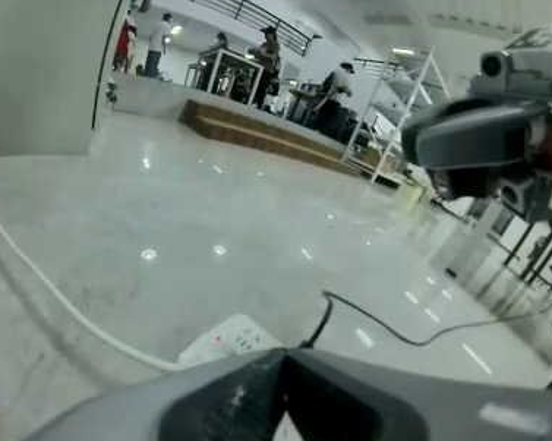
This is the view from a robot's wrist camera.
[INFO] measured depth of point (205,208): 47 cm.
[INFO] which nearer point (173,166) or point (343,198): Point (173,166).
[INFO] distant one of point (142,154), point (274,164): Point (274,164).
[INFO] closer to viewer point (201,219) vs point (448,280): Point (201,219).
